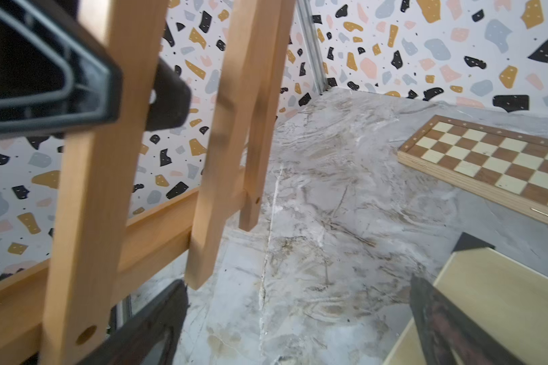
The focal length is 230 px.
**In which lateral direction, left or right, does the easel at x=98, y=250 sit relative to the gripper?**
I'm going with left.

